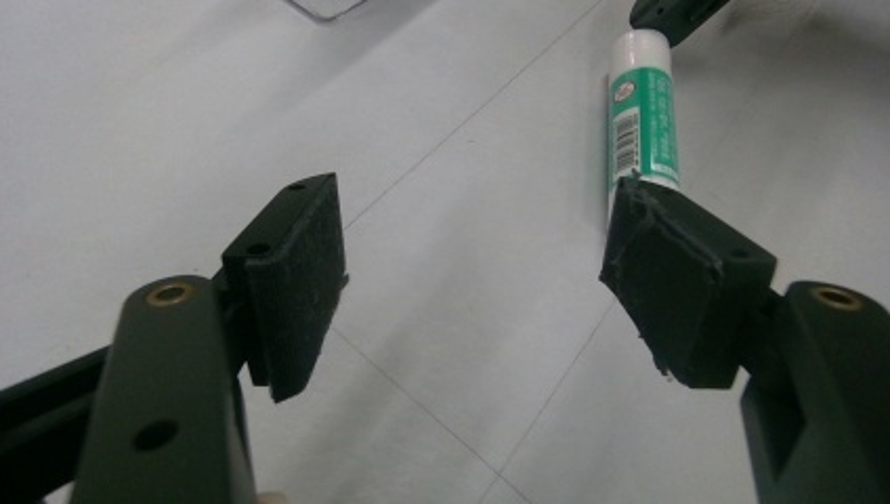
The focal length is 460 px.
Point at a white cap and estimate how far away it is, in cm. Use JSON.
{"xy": [641, 47], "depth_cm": 19.3}
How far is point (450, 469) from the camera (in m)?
0.13
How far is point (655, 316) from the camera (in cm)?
9.1
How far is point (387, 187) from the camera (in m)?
0.18
